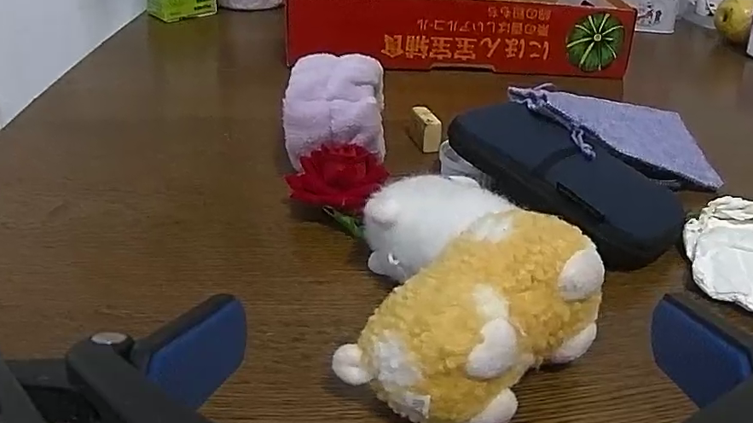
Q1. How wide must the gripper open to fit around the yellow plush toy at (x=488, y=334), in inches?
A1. About 2.0 inches.

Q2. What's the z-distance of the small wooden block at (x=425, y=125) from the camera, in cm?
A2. About 42.0 centimetres.

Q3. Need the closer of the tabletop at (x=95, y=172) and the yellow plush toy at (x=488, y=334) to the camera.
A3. The yellow plush toy.

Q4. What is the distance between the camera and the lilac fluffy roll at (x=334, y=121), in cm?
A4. About 35.4 centimetres.

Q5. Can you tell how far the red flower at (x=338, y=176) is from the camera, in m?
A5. About 0.328 metres.

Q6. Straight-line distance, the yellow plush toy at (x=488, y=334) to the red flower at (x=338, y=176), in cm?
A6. About 15.4 centimetres.

